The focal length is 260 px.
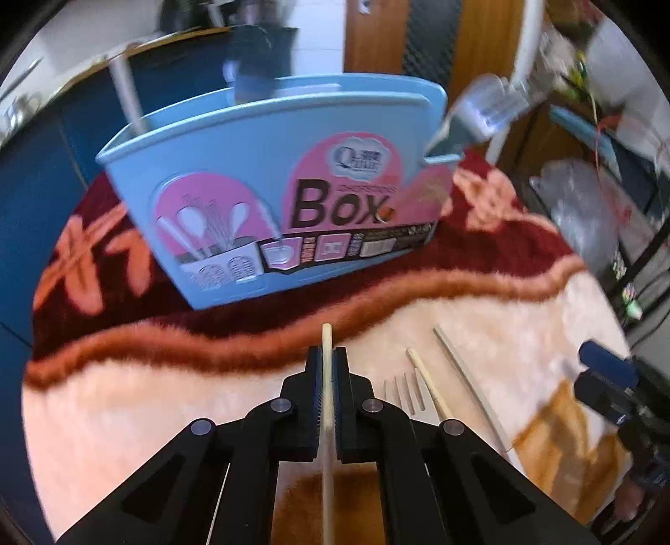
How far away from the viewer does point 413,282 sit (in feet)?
0.528

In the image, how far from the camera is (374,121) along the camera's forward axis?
8.9cm

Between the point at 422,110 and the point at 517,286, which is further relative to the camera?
the point at 517,286

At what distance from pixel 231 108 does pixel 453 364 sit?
160 mm

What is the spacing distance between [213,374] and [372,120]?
0.143 m

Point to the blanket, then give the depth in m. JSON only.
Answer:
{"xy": [460, 318], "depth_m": 0.147}

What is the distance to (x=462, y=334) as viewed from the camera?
0.461 feet

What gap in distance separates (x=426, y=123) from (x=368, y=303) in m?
0.104

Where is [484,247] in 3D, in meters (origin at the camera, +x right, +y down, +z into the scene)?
(0.126, -0.032, 0.182)

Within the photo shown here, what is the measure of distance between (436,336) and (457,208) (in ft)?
0.510

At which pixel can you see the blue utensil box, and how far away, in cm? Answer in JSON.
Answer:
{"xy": [268, 167], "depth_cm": 9.3}

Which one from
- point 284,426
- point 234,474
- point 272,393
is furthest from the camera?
point 272,393

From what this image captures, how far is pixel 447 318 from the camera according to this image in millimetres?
147

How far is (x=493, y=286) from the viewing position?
0.530 feet

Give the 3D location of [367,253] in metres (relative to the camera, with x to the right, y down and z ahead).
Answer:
(0.024, -0.021, 0.159)

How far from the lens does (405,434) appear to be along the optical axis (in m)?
0.065

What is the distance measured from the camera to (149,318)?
14.1 cm

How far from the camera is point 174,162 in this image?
7.6 cm

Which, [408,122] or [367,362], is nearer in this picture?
[408,122]

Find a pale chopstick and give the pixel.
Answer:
(327, 340)
